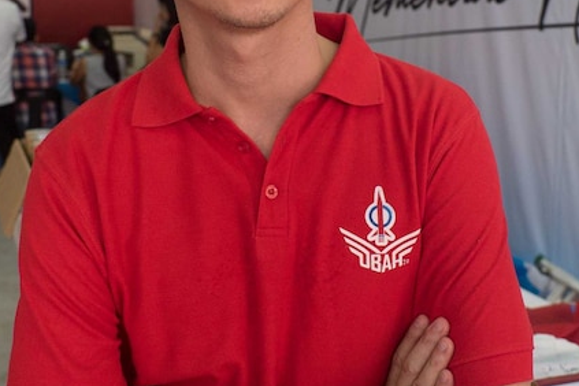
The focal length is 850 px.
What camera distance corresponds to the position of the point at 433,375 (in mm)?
1171

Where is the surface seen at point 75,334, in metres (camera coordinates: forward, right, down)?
(1.17, -0.29, 0.19)

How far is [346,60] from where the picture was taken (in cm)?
127

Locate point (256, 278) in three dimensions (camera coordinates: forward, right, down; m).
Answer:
(1.20, -0.05, 0.12)

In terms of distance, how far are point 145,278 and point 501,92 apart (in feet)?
7.29

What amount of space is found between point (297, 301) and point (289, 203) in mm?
140

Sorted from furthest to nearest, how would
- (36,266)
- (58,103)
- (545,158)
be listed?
(58,103) > (545,158) > (36,266)

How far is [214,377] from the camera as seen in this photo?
4.03ft

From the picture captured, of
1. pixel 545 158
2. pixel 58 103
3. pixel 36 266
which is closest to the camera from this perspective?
pixel 36 266

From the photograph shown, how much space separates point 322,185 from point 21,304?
1.49 ft

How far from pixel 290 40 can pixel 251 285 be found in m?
0.36

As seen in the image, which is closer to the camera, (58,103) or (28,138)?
(28,138)

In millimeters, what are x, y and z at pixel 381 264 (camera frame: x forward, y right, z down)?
(1213, 129, 100)

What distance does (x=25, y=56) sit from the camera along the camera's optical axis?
244 inches

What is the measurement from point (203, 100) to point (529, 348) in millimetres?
587

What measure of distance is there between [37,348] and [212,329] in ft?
0.78

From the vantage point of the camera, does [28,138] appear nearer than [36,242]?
No

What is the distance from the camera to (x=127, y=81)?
4.42 ft

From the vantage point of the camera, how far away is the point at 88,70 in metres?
6.72

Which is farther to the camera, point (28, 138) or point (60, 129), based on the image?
point (28, 138)

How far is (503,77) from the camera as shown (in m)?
3.11

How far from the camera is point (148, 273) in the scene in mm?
1209

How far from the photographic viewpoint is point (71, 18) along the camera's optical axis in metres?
8.94
